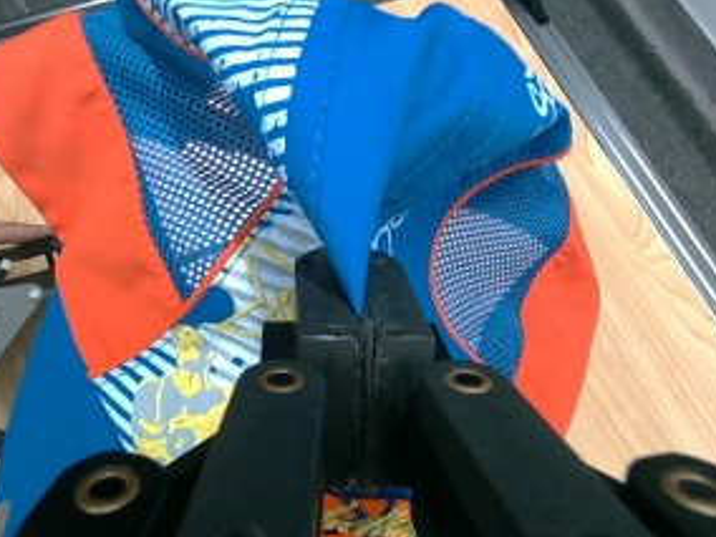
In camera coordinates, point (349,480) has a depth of 3.3 in.
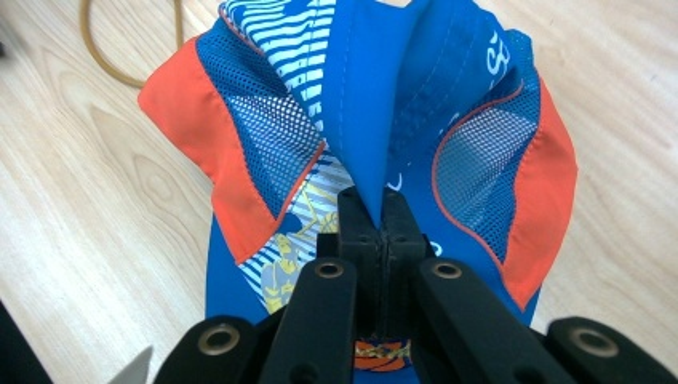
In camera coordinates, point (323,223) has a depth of 5.3 in.
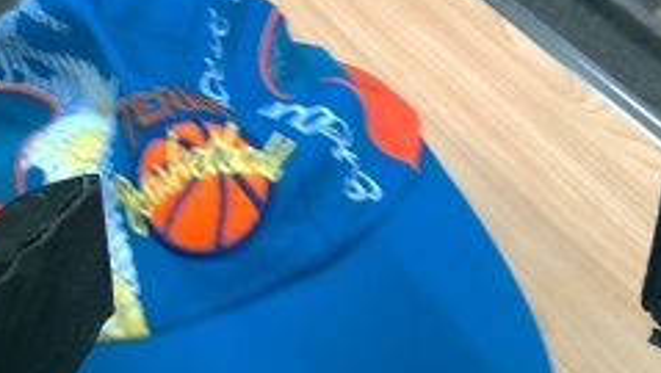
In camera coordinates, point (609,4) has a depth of 56.9 in.
